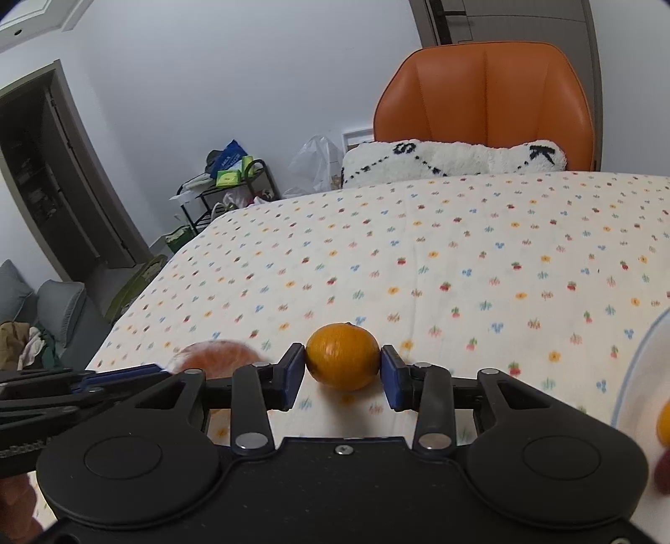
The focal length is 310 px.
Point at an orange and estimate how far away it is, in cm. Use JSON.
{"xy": [343, 354], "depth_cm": 13.0}
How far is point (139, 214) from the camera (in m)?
2.227
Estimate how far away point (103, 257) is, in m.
2.557
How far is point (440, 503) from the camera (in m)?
0.040
